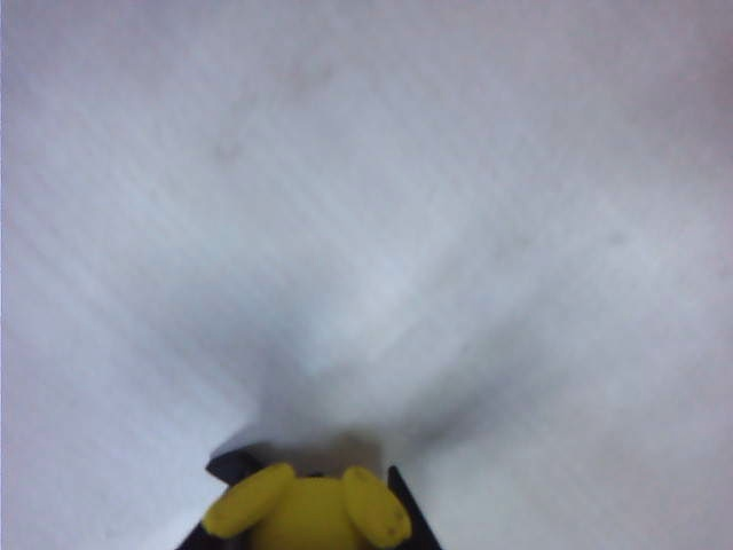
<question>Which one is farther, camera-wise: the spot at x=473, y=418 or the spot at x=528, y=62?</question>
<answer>The spot at x=473, y=418.</answer>
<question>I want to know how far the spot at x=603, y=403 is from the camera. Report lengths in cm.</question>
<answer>Approximately 10.2 centimetres.</answer>
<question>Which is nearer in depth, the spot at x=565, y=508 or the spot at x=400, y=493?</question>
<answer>The spot at x=400, y=493.</answer>
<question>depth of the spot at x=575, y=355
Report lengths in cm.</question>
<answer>Approximately 9.9 centimetres.</answer>
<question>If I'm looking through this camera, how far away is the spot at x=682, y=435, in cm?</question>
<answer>Approximately 10.4 centimetres.</answer>
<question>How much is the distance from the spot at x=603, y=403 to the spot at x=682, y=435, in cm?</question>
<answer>Approximately 1.8 centimetres.</answer>
